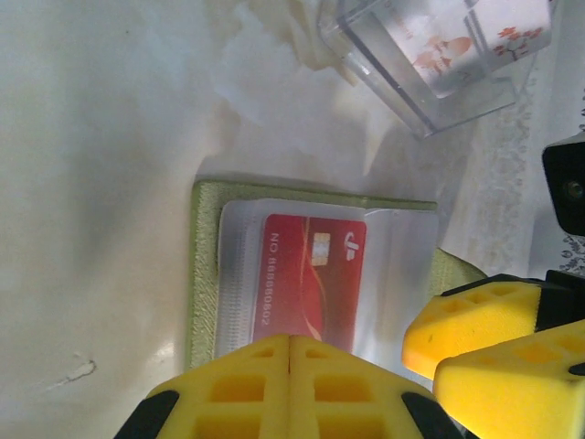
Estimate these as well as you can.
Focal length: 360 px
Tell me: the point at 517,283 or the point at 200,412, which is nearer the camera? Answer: the point at 200,412
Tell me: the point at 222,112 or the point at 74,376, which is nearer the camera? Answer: the point at 74,376
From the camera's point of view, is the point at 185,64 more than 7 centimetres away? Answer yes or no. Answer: yes
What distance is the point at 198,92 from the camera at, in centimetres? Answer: around 9.5 centimetres
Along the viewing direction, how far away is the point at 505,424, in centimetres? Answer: around 10.3 centimetres
